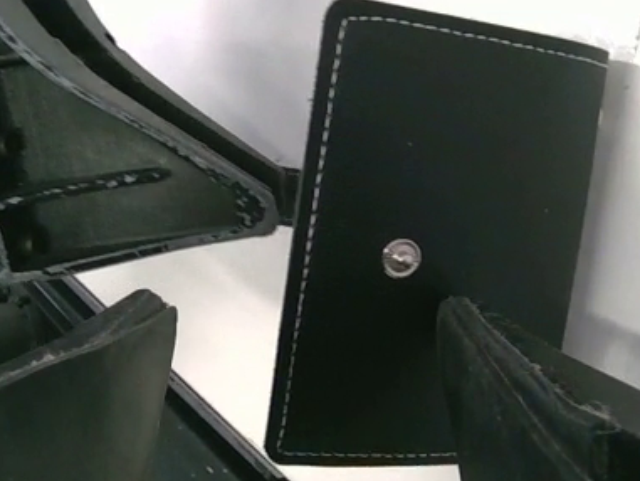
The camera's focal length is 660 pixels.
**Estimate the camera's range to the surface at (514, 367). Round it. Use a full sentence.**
Along the camera's viewing axis, the surface at (514, 367) is 10 centimeters out.

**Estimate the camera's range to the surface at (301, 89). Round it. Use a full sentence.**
Along the camera's viewing axis, the surface at (301, 89) is 25 centimeters out.

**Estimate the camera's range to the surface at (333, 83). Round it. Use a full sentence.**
Along the camera's viewing axis, the surface at (333, 83) is 13 centimeters out.

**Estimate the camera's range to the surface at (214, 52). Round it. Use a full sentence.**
Along the camera's viewing axis, the surface at (214, 52) is 29 centimeters out.

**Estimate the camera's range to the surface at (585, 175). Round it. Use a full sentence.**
Along the camera's viewing axis, the surface at (585, 175) is 16 centimeters out.

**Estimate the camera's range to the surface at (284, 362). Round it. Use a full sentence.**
Along the camera's viewing axis, the surface at (284, 362) is 14 centimeters out.

